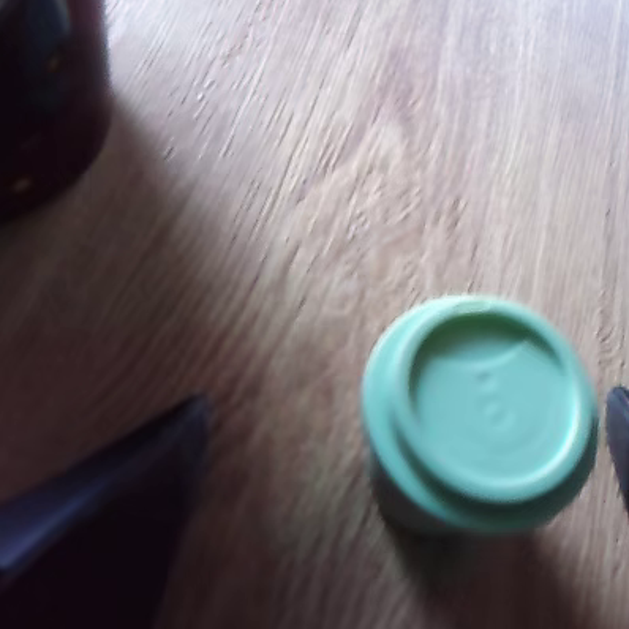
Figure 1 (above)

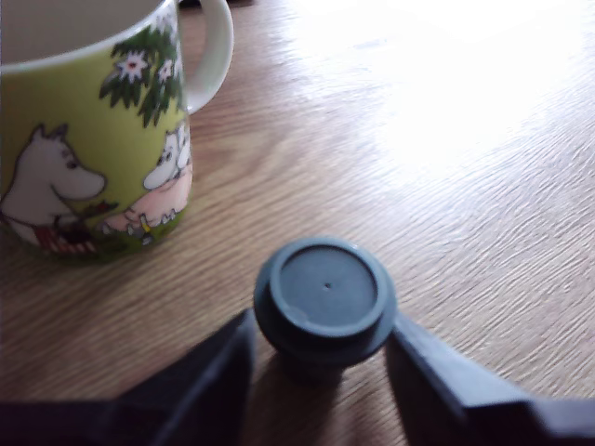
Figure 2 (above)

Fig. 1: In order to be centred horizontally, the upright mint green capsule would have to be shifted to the left.
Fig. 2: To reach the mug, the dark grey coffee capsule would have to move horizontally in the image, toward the left.
